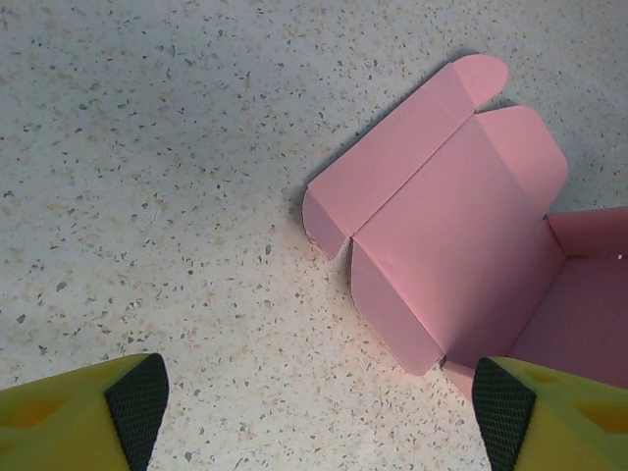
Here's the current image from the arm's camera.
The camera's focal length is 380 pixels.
What distance along the pointing axis separates the jaws from the paper box seen at (x=465, y=275) (centimetres)?
I'd say 15.3 centimeters.
Estimate how far the paper box seen at (x=465, y=275) sits to the left or right of the gripper tips. In centimetres, please.
For the paper box seen at (x=465, y=275): 9.9 centimeters right.
